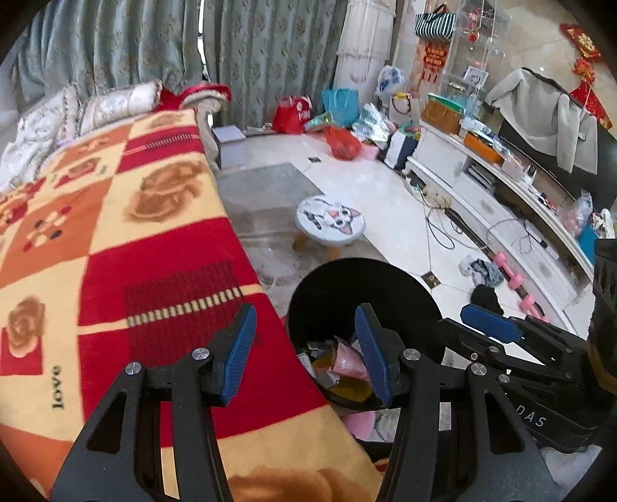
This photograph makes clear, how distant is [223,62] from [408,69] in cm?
161.3

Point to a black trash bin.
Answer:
(405, 294)

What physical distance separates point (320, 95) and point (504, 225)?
1.962m

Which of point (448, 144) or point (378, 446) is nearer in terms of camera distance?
point (378, 446)

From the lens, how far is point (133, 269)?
24.3 cm

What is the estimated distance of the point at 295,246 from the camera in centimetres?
97.3

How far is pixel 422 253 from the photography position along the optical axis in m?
1.069

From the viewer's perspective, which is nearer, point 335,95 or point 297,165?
point 297,165

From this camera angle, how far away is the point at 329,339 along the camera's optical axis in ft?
1.288

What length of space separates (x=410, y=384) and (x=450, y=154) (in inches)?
63.82

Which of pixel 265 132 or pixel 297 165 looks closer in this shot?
pixel 297 165

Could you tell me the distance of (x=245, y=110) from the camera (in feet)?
5.908

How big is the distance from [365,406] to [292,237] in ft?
2.819

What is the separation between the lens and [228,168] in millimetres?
1381

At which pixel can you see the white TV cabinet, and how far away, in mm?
[482,201], 1136 mm

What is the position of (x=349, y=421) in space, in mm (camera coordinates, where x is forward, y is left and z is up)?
(504, -117, -441)

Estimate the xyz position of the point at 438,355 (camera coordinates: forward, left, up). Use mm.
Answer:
(231, -157, -121)

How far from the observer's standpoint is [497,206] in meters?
1.048

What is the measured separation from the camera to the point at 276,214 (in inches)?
43.82
